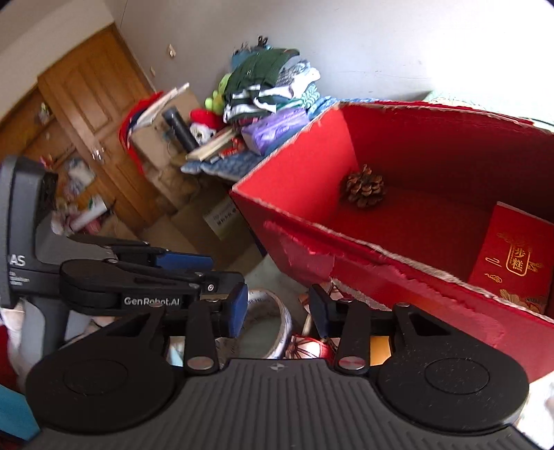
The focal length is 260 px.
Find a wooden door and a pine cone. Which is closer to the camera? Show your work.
Wooden door: pixel (87, 114), depth ≈ 155.2 cm
Pine cone: pixel (365, 190), depth ≈ 29.1 cm
Depths: 29.1 < 155.2
Closer: pine cone
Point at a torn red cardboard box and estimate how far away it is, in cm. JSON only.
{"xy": [277, 222], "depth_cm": 20.3}
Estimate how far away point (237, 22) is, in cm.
74.0
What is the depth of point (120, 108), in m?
1.745
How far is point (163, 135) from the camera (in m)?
0.948
